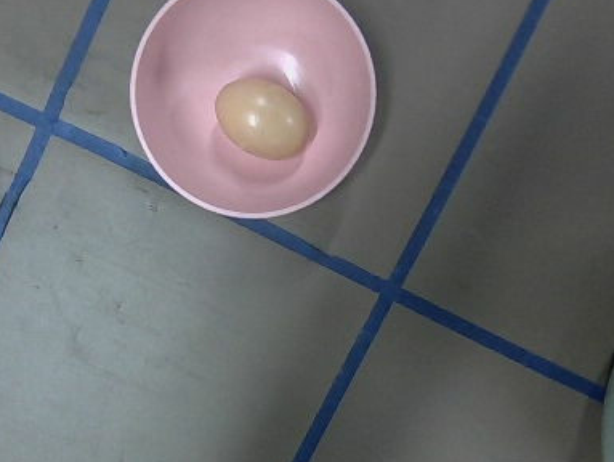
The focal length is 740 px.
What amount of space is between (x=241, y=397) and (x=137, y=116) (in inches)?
7.57

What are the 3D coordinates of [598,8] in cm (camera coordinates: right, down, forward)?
(17.8, -13.6, 47.5)

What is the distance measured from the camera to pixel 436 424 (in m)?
0.49

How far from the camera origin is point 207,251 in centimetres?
46.8

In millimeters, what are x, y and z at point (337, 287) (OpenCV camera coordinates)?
(19, 37, 476)

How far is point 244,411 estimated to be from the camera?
1.564 ft

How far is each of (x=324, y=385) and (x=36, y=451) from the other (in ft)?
0.64

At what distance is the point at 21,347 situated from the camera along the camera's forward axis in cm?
46.2

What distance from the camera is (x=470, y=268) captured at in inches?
18.94

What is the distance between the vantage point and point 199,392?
47.4cm

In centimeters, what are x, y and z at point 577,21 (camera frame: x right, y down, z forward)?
(16.5, -12.8, 47.4)

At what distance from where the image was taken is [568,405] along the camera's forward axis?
49.3cm

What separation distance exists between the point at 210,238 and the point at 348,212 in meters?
0.09

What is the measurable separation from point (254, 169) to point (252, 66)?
0.206 feet

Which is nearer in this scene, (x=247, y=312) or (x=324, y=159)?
(x=324, y=159)

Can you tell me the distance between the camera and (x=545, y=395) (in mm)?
491

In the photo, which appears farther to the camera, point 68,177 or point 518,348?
point 518,348

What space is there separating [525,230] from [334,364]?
0.15 meters

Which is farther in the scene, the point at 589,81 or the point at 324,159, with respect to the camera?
the point at 589,81

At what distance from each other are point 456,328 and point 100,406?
9.27 inches

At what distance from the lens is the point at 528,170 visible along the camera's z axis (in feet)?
1.57
